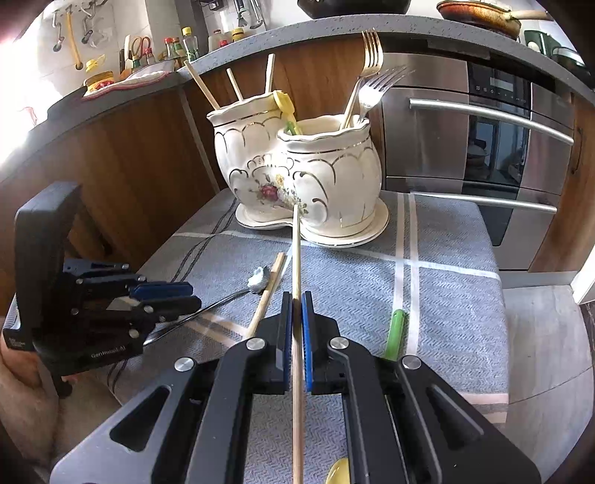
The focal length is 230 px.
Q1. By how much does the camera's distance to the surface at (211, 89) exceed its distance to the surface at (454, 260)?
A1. approx. 26.0 cm

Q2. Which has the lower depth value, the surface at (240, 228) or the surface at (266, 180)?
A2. the surface at (266, 180)

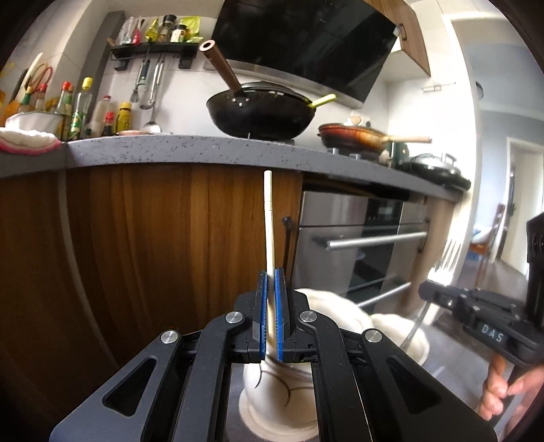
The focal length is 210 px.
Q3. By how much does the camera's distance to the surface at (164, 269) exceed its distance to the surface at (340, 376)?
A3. approx. 29.6 cm

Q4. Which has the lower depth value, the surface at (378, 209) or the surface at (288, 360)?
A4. the surface at (288, 360)

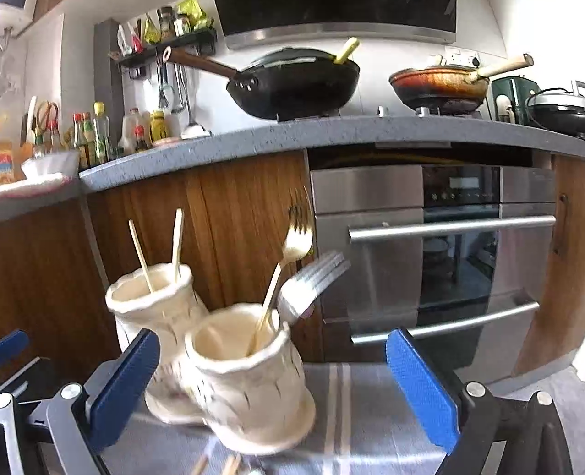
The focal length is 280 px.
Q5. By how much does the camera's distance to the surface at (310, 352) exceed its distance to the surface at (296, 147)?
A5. approx. 13.8 cm

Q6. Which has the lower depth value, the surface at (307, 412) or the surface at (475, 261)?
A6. the surface at (307, 412)

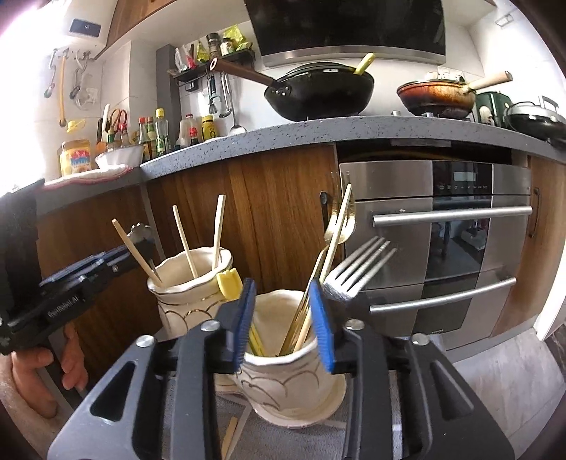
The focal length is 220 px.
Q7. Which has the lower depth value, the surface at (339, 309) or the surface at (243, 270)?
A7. the surface at (339, 309)

